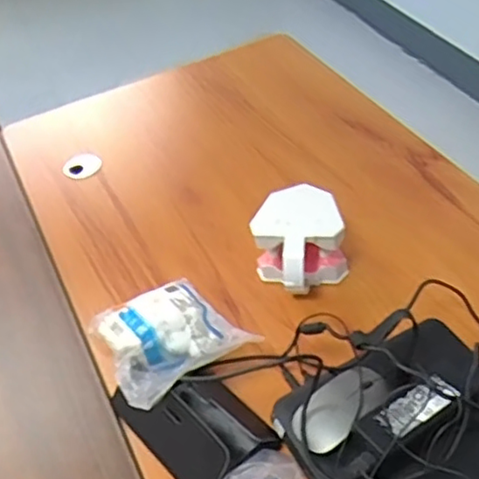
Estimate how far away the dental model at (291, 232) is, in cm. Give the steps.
Opposite edges: (299, 183), (299, 294)
True span: about 14.2 cm
Apparent span = 294 - 183 = 111 px
Focal length: about 650 px
Distance = focal length * true span / apparent span = 650 * 14.2 / 111 = 83.2 cm
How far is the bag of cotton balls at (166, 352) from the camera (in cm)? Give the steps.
Opposite edges: (132, 407), (253, 333)
True span: about 16.3 cm
Apparent span = sqrt((253 - 132)^2 + (407 - 333)^2) = 142 px
Distance = focal length * true span / apparent span = 650 * 16.3 / 142 = 74.6 cm
